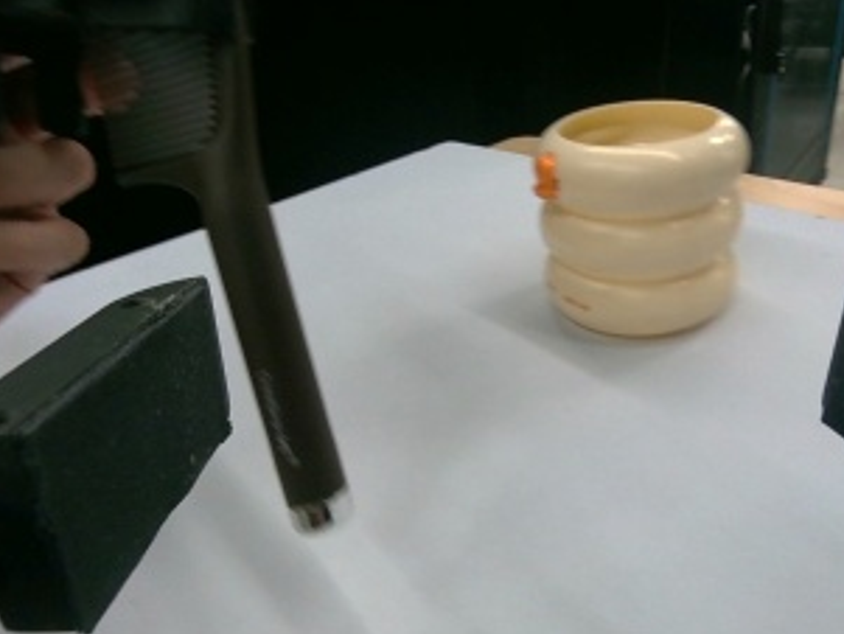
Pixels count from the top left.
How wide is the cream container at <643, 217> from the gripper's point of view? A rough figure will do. 0.09 meters
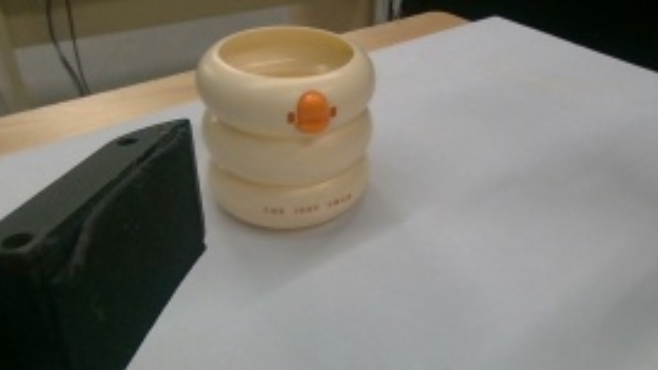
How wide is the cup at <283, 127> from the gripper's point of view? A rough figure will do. 0.10 meters
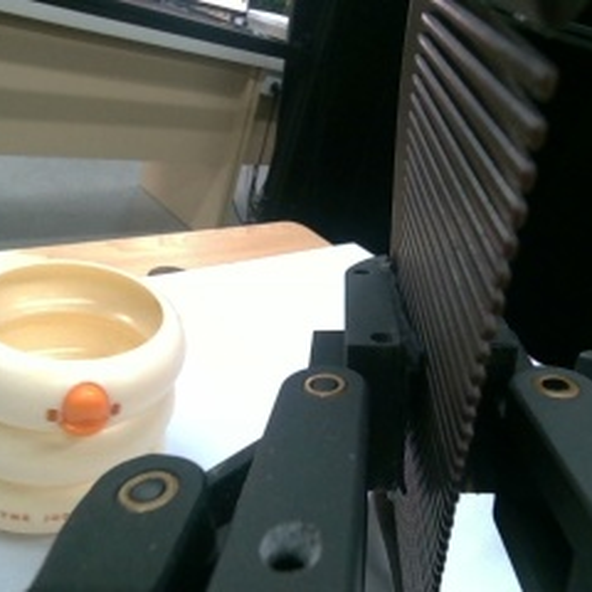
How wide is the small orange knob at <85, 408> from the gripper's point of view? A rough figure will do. 0.02 meters
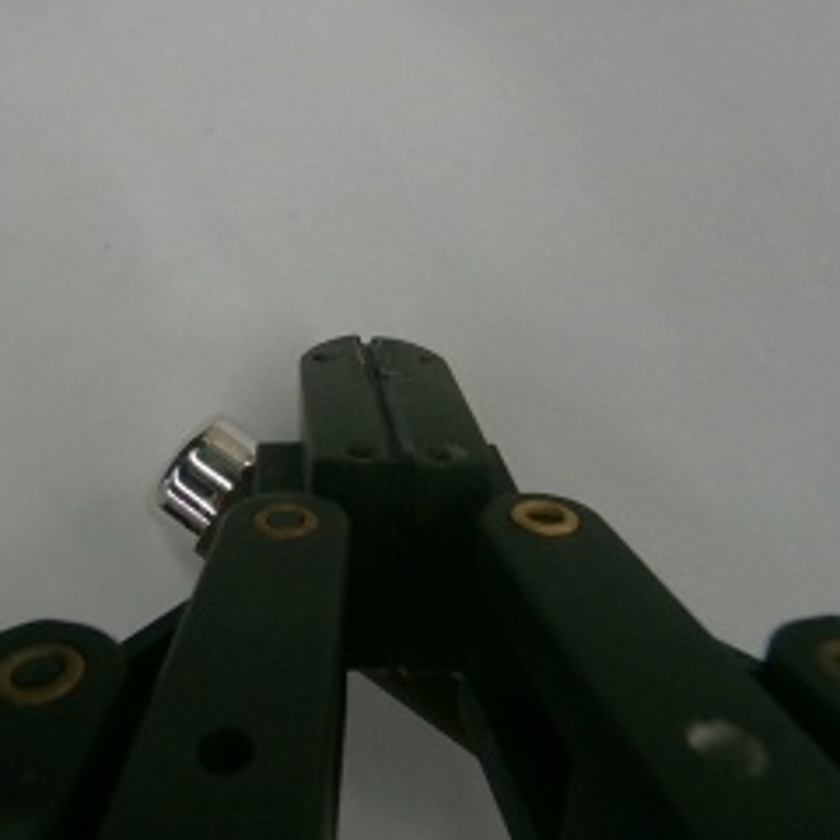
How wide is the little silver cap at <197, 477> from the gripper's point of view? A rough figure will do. 0.01 meters
